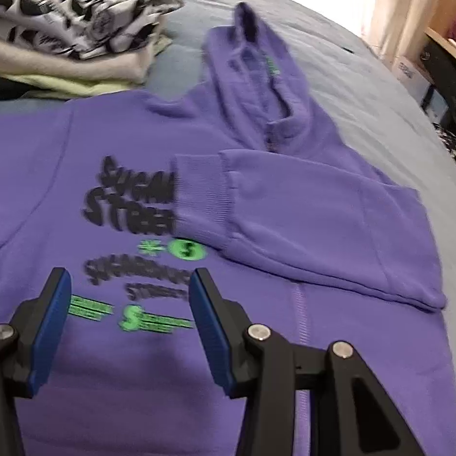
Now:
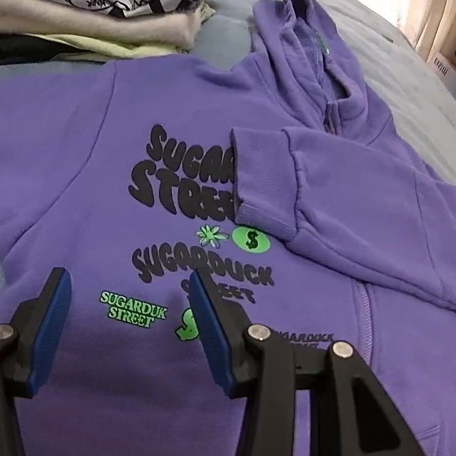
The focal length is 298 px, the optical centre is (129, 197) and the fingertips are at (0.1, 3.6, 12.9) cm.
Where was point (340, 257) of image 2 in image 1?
[272, 261]
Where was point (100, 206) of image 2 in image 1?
[59, 226]
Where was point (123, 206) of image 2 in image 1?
[78, 226]
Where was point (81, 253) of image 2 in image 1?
[44, 263]
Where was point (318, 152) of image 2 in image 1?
[254, 170]
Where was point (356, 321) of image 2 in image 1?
[291, 316]
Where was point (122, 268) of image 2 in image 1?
[76, 275]
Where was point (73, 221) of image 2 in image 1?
[38, 239]
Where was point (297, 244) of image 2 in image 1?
[230, 251]
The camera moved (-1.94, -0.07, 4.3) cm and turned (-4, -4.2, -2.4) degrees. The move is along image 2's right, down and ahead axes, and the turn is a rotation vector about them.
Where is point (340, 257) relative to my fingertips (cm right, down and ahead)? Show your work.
Match in image 1: (272, 261)
Lens distortion: too large to triangulate
Estimated depth ≈ 17.1 cm
Right of the camera ≈ 15.2 cm
Down from the camera ≈ 4.3 cm
From the fingertips = (right, down, depth) - fingertips = (15.2, 4.3, 17.1) - (0.1, 3.6, 12.9) = (15.1, 0.7, 4.2) cm
Would the fingertips close on that exact spot? no
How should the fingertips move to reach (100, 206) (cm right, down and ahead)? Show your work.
Match in image 1: (59, 226)
Lens distortion: too large to triangulate
Estimated depth ≈ 18.1 cm
Right of the camera = (x - centre x) * depth / focal length = (100 - 129) * 18.1 / 298 = -1.8 cm
Down from the camera = (y - centre y) * depth / focal length = (206 - 197) * 18.1 / 298 = 0.5 cm
From the fingertips = (right, down, depth) - fingertips = (-1.8, 0.5, 18.1) - (0.1, 3.6, 12.9) = (-1.9, -3.1, 5.2) cm
Would the fingertips close on that exact spot? no
